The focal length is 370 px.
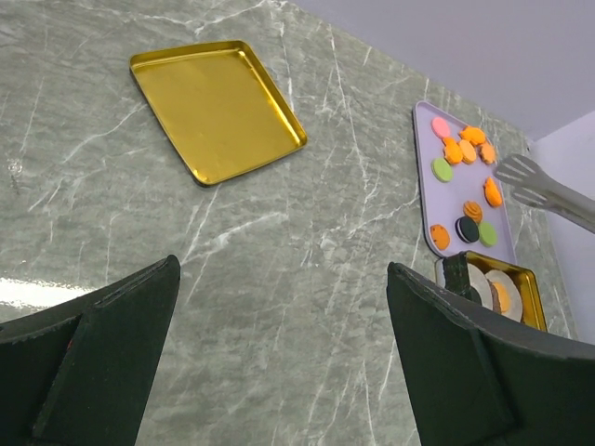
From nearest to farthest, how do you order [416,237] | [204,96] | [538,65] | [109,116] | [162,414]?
[162,414] < [109,116] < [204,96] < [416,237] < [538,65]

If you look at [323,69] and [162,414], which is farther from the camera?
[323,69]

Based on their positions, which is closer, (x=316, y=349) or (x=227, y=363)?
(x=227, y=363)

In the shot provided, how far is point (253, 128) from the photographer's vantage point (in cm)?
47.1

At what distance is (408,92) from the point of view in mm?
685

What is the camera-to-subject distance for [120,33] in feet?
1.40

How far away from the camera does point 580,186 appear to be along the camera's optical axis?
80.2 cm

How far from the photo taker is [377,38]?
26.40 inches

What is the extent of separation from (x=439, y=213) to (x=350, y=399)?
0.34 meters

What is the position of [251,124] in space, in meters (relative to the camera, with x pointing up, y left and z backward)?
(0.130, 0.058, -0.471)

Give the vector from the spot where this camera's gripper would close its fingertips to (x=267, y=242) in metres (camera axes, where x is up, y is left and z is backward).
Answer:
(-0.002, 0.028, -0.277)

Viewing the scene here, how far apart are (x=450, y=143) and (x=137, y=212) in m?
0.56

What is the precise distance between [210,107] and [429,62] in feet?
1.60

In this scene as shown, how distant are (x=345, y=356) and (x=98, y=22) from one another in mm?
482

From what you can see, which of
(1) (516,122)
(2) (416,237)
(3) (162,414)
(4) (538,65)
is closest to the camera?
(3) (162,414)

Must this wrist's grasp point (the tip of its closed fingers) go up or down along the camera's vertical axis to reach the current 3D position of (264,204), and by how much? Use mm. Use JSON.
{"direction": "up", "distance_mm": 43}

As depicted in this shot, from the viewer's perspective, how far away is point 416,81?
0.71 metres

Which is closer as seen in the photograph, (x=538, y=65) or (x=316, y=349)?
(x=316, y=349)

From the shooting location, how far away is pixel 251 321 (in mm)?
384

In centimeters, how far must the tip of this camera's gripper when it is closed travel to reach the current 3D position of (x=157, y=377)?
24.2

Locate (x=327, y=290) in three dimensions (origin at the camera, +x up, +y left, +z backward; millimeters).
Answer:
(-79, -38, -444)

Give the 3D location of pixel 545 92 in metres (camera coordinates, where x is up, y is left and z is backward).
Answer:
(0.286, -0.536, -0.773)

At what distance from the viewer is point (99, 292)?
10.5cm

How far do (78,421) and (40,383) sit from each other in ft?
0.06

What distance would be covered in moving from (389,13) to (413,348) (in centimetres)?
66.2

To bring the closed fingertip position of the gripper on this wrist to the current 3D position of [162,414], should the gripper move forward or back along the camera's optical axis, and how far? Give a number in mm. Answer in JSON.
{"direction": "forward", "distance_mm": 166}

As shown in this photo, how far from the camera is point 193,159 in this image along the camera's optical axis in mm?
415
